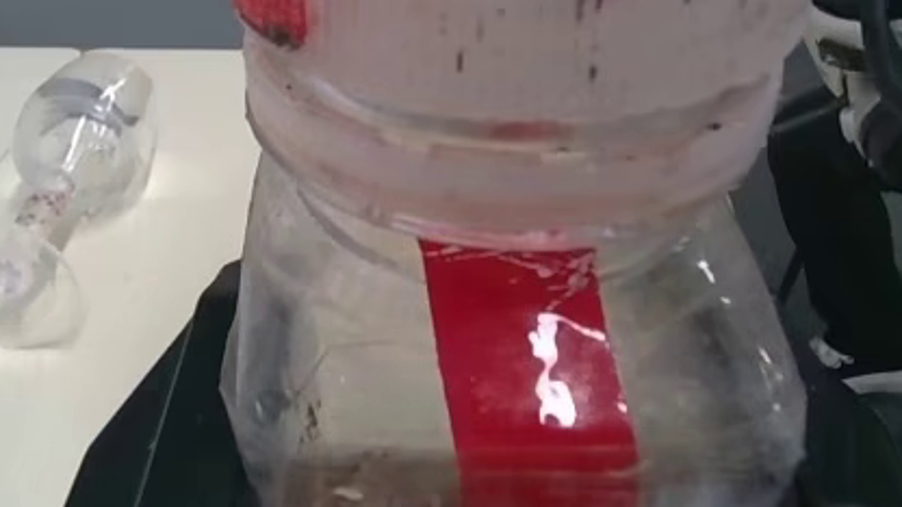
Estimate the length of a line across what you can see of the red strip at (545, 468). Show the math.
Physical span ≈ 1.2 cm
Edge pixels: (460, 479), (637, 458)
Span in the image = √((637 - 460)² + (479 - 458)²) = 178 px
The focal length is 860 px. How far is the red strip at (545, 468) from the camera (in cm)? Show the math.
Depth = focal length · physical span / span in the image = 860 · 1.2 / 178 = 5.8 cm
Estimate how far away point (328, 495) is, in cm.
6.0
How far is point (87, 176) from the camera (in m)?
0.423
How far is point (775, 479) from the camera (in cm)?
6.0
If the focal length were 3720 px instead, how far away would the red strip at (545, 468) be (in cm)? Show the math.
Depth = focal length · physical span / span in the image = 3720 · 1.2 / 178 = 25.1 cm
